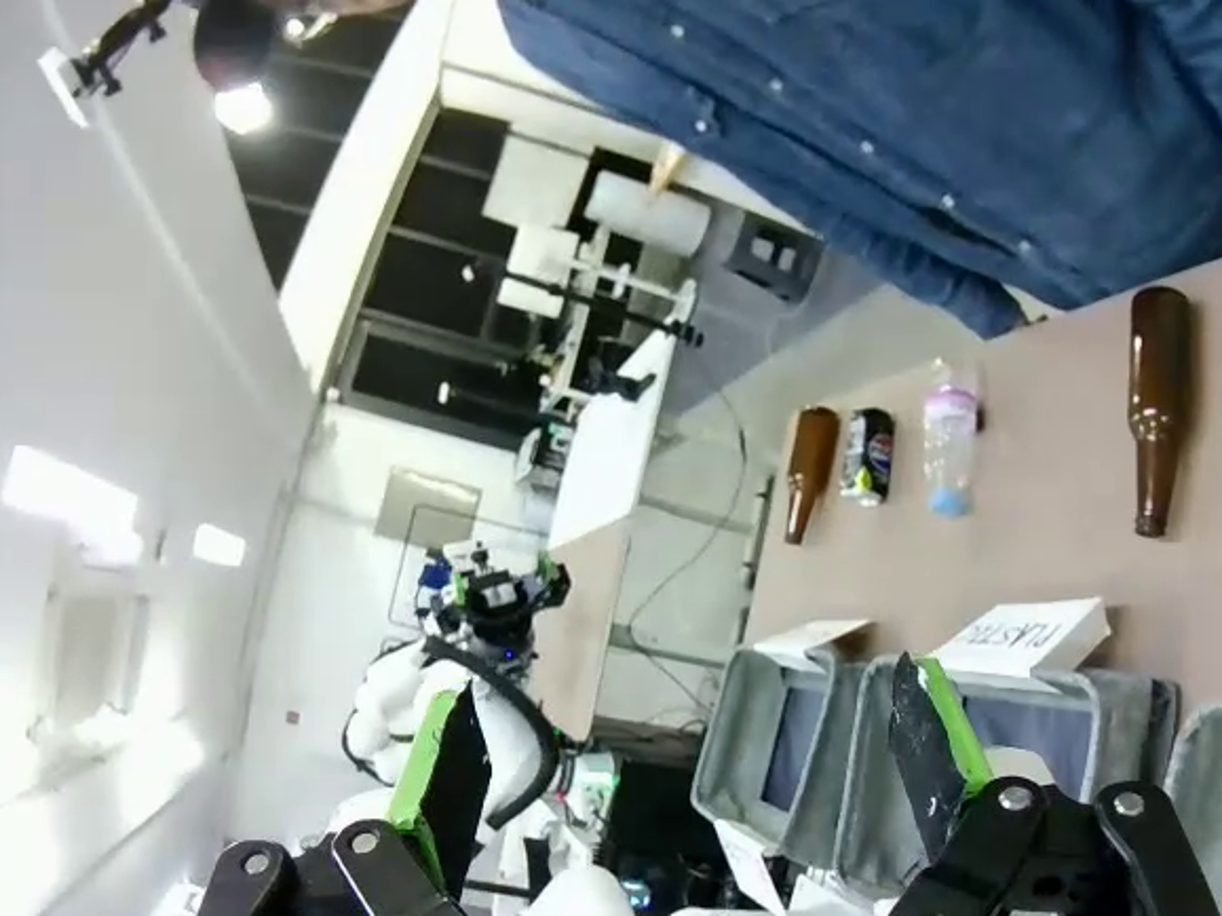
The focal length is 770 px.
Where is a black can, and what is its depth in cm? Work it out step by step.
Pixel: (868, 461)
Opposite edges: (863, 505), (873, 408)
Apparent size = √((873 − 863)² + (505 − 408)²) = 98 px
Physical size ≈ 11.7 cm
Depth = focal length × physical size ÷ apparent size = 770 × 11.7 ÷ 98 = 91.9 cm
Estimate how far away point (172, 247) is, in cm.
246.9
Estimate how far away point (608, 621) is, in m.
2.015
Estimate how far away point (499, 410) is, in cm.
551.6
